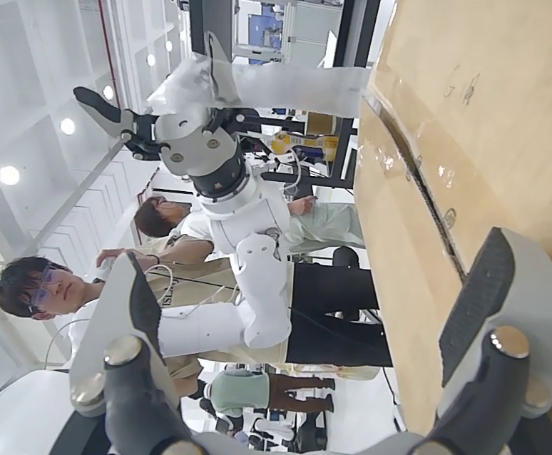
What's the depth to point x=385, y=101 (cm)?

26.1 cm

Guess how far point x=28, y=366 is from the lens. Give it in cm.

315.9 cm

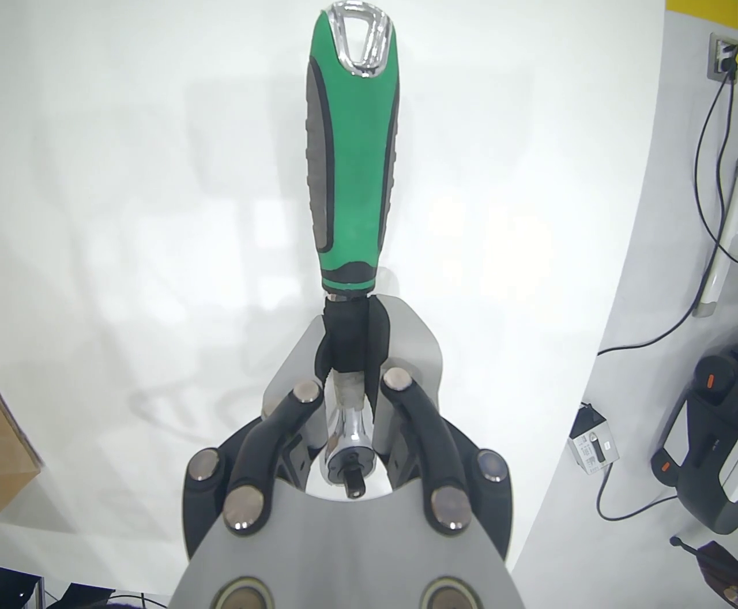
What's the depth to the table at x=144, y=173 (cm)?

11.1 cm

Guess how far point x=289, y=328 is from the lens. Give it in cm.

13.9 cm

